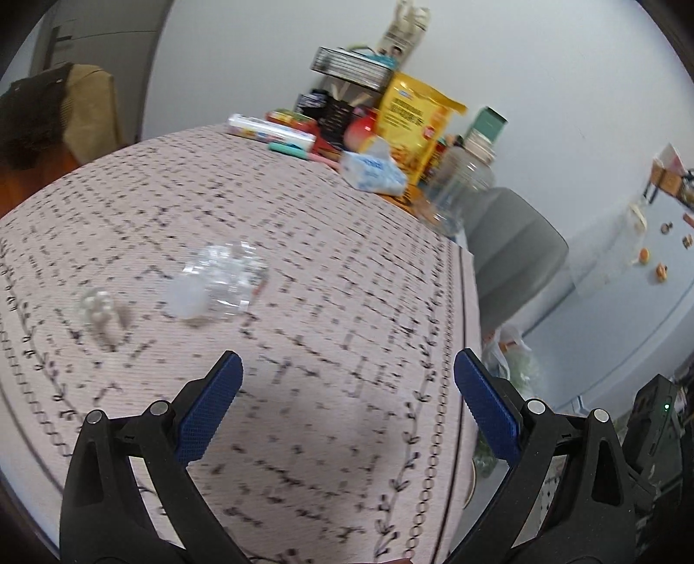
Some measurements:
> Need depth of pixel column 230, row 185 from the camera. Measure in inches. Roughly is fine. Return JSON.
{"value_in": 14}
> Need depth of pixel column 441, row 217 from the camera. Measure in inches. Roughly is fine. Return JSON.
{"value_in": 21}
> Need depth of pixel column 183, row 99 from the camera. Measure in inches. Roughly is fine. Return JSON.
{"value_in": 40}
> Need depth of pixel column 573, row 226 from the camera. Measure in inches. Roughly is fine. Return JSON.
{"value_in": 31}
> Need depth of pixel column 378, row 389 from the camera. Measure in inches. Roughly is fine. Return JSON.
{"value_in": 9}
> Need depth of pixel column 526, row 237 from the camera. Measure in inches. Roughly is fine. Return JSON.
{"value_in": 28}
